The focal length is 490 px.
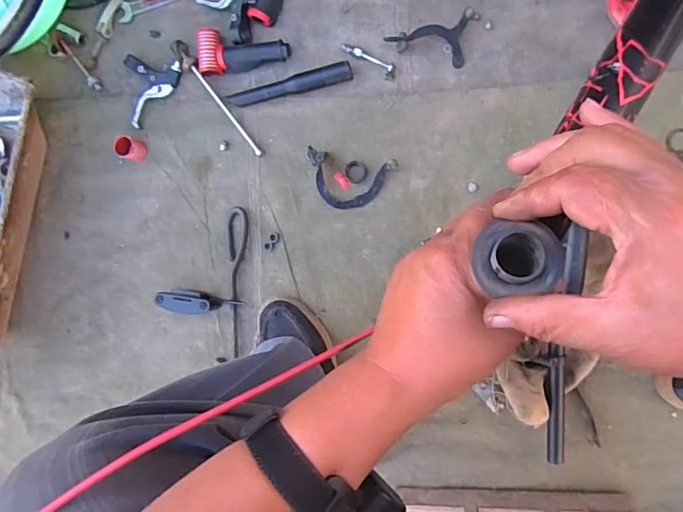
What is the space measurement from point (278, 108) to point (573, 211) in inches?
23.35

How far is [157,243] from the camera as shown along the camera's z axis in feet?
2.574

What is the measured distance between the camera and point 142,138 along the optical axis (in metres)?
0.770

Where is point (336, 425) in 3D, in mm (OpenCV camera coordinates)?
(-3, 88, 257)

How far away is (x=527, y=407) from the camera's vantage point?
625mm

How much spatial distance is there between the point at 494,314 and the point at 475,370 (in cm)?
4.9

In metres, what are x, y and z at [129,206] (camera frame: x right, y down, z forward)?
(-0.329, -0.077, 0.784)

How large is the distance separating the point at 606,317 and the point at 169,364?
71.9cm

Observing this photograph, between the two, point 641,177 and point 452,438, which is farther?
point 452,438

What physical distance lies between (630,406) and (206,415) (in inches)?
22.51

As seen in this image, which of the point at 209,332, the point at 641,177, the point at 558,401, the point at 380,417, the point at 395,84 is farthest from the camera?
the point at 209,332

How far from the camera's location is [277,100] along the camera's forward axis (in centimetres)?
73.2

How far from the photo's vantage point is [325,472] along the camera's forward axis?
25.7 cm

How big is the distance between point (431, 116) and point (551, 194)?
0.505m

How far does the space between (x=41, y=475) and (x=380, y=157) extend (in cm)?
54.1

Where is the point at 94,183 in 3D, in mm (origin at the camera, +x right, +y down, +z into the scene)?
(-384, -113, 790)

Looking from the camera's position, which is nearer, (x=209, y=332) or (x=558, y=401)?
(x=558, y=401)

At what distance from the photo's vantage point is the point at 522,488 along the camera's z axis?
679 millimetres

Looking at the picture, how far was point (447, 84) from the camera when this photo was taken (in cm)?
68.5

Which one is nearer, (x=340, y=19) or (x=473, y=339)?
(x=473, y=339)

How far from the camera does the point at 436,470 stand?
0.713 metres

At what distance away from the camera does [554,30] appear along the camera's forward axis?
64.7 centimetres

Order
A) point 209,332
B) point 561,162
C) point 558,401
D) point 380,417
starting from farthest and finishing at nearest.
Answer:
point 209,332 → point 558,401 → point 380,417 → point 561,162
